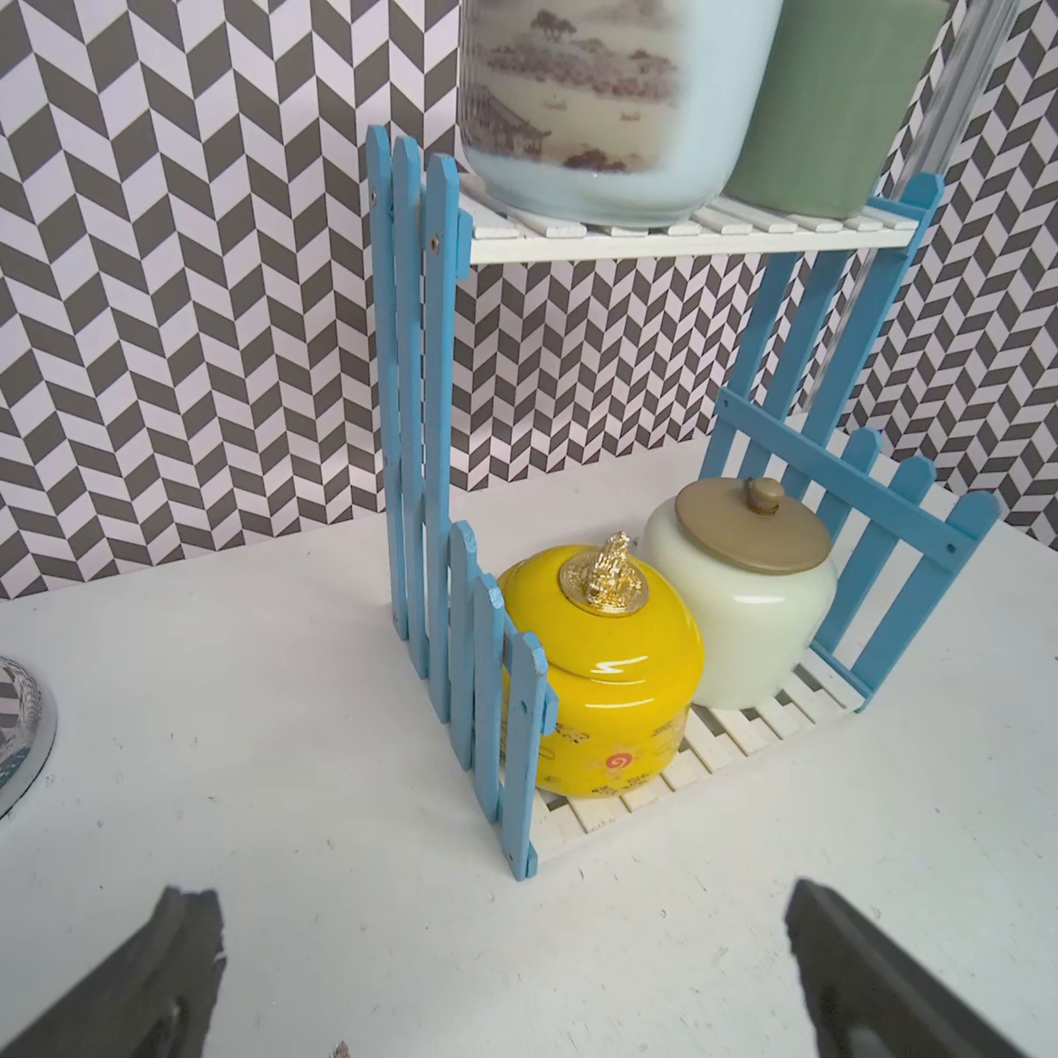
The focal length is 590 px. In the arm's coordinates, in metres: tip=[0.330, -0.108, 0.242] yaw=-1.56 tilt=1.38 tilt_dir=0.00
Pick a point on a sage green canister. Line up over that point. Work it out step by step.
Sage green canister: pixel (849, 53)
Spot straight below the gripper: below the picture
Offset right in the picture ≈ 0.168 m
Offset up in the picture ≈ 0.313 m
Picture right, in the arm's axes = (cos(yaw), sin(yaw)) = (cos(-1.56), sin(-1.56)) = (0.011, -1.000)
Picture up, in the arm's axes = (-sin(yaw), cos(yaw)) = (1.000, 0.011)
Move = offset right * picture right + offset up * picture up = 0.168 * (0.011, -1.000) + 0.313 * (1.000, 0.011) = (0.315, -0.165) m
Goal = tip + move = (0.330, -0.108) + (0.315, -0.165) = (0.645, -0.273) m
Distance to move = sqrt(0.315^2 + (-0.165)^2) = 0.356 m
Lined up to begin with (within 0.02 m)? 0.356 >= 0.02, so no
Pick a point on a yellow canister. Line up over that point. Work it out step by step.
Yellow canister: pixel (596, 604)
Spot straight below the gripper: below the picture
Offset right in the picture ≈ 0.072 m
Offset up in the picture ≈ 0.191 m
Picture right, in the arm's axes = (cos(yaw), sin(yaw)) = (cos(-1.56), sin(-1.56)) = (0.011, -1.000)
Picture up, in the arm's axes = (-sin(yaw), cos(yaw)) = (1.000, 0.011)
Move = offset right * picture right + offset up * picture up = 0.072 * (0.011, -1.000) + 0.191 * (1.000, 0.011) = (0.192, -0.070) m
Goal = tip + move = (0.330, -0.108) + (0.192, -0.070) = (0.522, -0.178) m
Distance to move = sqrt(0.192^2 + (-0.070)^2) = 0.204 m
Lined up to begin with (within 0.02 m)? 0.204 >= 0.02, so no
